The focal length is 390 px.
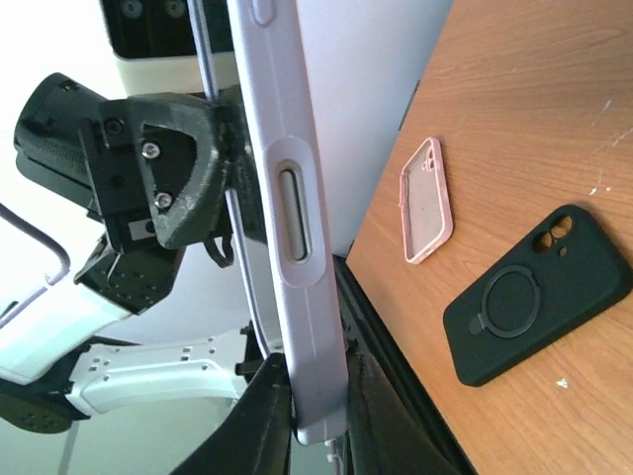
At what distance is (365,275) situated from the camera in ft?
1.848

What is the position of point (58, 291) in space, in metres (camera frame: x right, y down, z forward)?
(-0.218, 0.047, 0.324)

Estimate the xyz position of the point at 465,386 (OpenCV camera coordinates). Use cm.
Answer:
(12.3, 12.4, 31.7)

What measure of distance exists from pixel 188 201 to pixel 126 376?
0.338 m

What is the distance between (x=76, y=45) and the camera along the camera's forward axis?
52.9 cm

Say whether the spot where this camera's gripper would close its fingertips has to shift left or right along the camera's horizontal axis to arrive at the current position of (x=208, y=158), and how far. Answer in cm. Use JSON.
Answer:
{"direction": "left", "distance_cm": 3.5}

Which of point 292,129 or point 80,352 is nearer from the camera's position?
point 292,129

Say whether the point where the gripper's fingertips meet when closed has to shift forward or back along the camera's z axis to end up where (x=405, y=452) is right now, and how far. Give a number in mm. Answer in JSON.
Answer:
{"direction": "back", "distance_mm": 41}

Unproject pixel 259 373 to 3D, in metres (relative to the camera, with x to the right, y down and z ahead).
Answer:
(-0.012, 0.028, 0.079)

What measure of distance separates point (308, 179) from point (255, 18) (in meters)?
0.028

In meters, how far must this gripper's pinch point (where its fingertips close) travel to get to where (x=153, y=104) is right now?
0.117

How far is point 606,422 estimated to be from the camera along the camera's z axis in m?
0.211

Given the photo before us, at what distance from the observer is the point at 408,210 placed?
19.20 inches

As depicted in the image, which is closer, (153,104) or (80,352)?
(153,104)

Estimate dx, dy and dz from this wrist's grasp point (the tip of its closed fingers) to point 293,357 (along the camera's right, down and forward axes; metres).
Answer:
(-0.006, -0.008, -0.018)

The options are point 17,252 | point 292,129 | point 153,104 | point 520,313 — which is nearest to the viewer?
point 292,129

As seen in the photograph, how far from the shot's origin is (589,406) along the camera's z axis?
22.1 centimetres

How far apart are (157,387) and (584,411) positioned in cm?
37.5

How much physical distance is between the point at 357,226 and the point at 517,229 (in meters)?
0.420

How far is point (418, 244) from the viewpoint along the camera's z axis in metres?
0.443

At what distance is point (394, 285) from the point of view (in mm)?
476

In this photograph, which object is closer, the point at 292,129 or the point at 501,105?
the point at 292,129

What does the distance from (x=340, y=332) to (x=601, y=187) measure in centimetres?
25.9

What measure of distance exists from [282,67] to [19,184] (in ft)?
2.242

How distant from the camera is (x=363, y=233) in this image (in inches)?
24.32

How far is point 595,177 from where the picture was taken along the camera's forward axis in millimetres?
259

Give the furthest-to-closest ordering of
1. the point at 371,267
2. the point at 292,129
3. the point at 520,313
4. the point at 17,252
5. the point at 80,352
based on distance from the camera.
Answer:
the point at 17,252 > the point at 371,267 > the point at 80,352 > the point at 520,313 > the point at 292,129
